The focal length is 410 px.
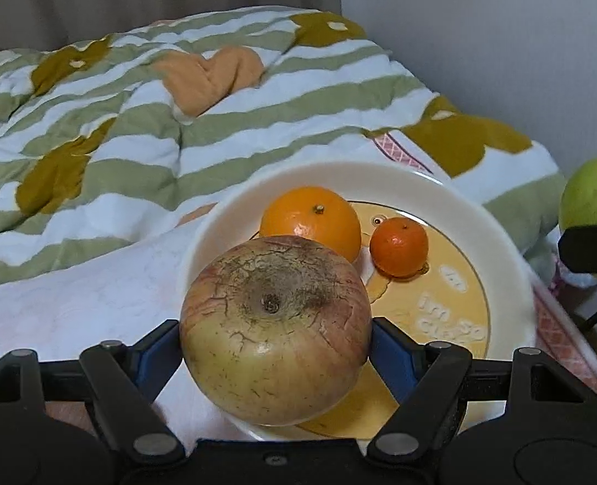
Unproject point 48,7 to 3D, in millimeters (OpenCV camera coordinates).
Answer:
(-757, -720, 932)

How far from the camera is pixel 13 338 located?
222mm

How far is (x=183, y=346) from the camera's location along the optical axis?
0.435ft

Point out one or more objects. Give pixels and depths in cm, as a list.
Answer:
- large reddish-yellow apple [275,329]: 12.4 cm
- cream plate [509,257]: 22.9 cm
- small mandarin [399,246]: 23.7 cm

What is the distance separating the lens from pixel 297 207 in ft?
0.735

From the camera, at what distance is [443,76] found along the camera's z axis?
2.972 ft

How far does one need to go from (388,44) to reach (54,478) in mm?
1200

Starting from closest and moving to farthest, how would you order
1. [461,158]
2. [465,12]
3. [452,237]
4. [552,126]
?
[452,237] < [461,158] < [552,126] < [465,12]

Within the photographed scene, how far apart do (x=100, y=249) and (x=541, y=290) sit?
0.460m

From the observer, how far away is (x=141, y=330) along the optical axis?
23.2 centimetres

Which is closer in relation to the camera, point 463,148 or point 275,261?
point 275,261

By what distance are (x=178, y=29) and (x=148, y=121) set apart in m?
0.503

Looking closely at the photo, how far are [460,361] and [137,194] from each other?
506mm

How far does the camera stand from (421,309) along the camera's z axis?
0.783ft

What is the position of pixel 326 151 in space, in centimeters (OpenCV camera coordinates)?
(3.9, -12.4, 55.3)

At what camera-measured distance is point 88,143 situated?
2.069ft

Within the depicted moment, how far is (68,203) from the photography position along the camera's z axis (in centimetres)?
52.3

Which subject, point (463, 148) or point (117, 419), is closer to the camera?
point (117, 419)
